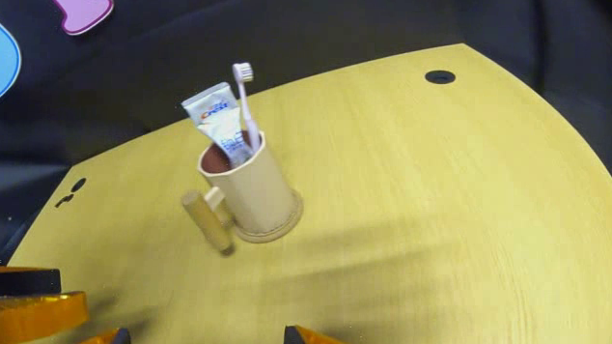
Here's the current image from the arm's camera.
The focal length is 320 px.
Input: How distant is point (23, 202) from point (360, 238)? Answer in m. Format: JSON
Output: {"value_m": 0.97}
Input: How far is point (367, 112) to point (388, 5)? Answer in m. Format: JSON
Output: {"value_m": 0.25}
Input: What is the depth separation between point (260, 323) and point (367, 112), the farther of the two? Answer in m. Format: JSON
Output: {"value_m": 0.22}
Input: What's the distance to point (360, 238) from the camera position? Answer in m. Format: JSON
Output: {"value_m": 0.31}
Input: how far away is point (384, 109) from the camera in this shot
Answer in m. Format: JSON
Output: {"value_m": 0.46}
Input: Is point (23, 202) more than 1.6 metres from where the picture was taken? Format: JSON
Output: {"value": false}
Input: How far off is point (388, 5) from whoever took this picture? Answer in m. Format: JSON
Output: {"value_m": 0.48}
